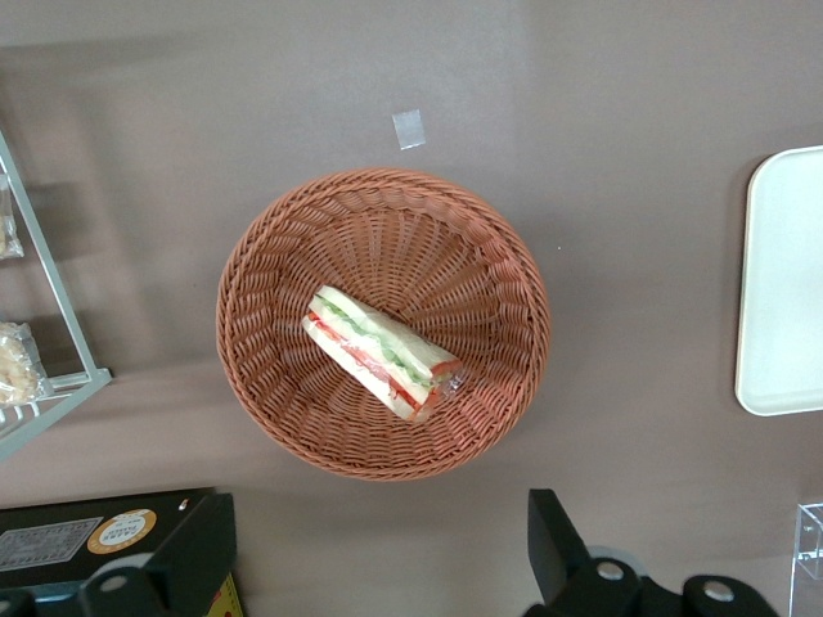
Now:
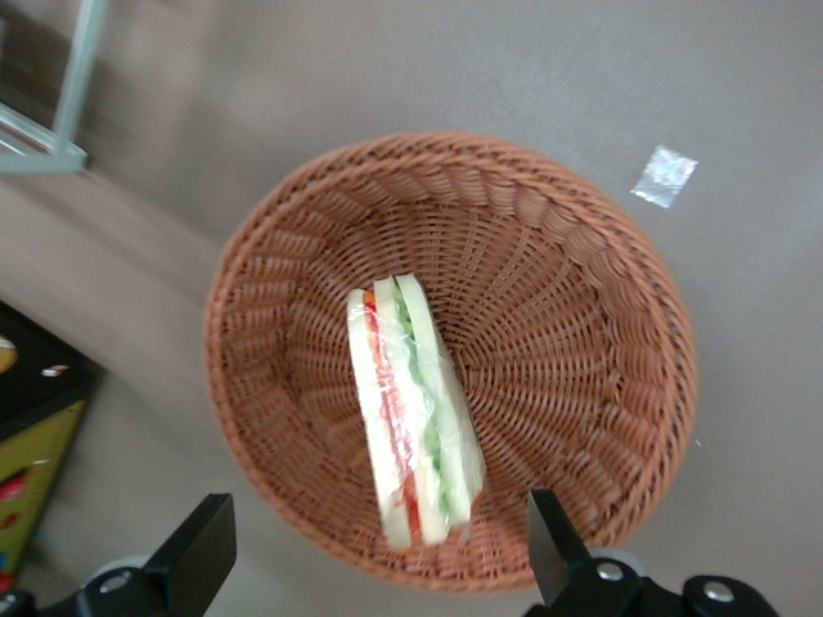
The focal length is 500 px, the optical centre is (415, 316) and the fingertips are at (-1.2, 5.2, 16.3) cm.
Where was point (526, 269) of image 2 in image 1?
[381, 233]
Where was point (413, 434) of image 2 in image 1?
[378, 360]
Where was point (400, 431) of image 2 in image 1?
[371, 363]
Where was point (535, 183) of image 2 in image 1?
[337, 189]
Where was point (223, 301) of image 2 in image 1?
[239, 380]
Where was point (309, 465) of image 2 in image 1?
[364, 440]
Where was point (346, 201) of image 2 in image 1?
[259, 276]
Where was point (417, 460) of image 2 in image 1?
[387, 369]
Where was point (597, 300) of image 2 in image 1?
[431, 218]
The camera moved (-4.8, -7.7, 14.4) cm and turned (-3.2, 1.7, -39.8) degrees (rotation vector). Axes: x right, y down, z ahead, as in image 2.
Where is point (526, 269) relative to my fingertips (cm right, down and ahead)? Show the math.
Match in image 1: (381, 233)
Lens distortion: small
With the camera's turn undone = (381, 233) rotated by (3.2, -1.7, 39.8) degrees = (438, 199)
Shift in x = 438 − 526 = -88 px
Pixels from centre = 438 − 415 = 23 px
Depth = (focal length × move right − pixels from centre × move ahead) / shift = (500 × (-4.8) − 23 × 14.4) / (-88) = (-2400 − 331.2) / (-88) = -2731.2 / (-88) = 31.0 cm
Right of the camera = (x − centre x) × depth / focal length = (526 − 415) × 31.0 / 500 = 6.9 cm
Down from the camera = (y − centre y) × depth / focal length = (269 − 316) × 31.0 / 500 = -2.9 cm
From the fingertips = (right, down, depth) − fingertips = (6.9, -2.9, 31.0) − (-1.2, 5.2, 16.3) = (8.1, -8.1, 14.7) cm
Between the fingers? no
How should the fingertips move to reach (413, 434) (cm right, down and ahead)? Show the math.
Match in image 1: (378, 360)
Lens distortion: small
With the camera's turn undone = (378, 360) rotated by (3.2, -1.7, 39.8) degrees = (354, 295)
Shift in y = 295 − 434 = -139 px
Pixels from centre = 295 − 316 = -21 px
Depth = (focal length × move down − pixels from centre × move ahead) / shift = (500 × (-7.7) − (-21) × 14.4) / (-139) = (-3850 − (-302.4)) / (-139) = -3547.6 / (-139) = 25.5 cm
Right of the camera = (x − centre x) × depth / focal length = (413 − 415) × 25.5 / 500 = -0.1 cm
Down from the camera = (y − centre y) × depth / focal length = (434 − 316) × 25.5 / 500 = 6.0 cm
From the fingertips = (right, down, depth) − fingertips = (-0.1, 6.0, 25.5) − (-1.2, 5.2, 16.3) = (1.1, 0.8, 9.2) cm
Between the fingers? no
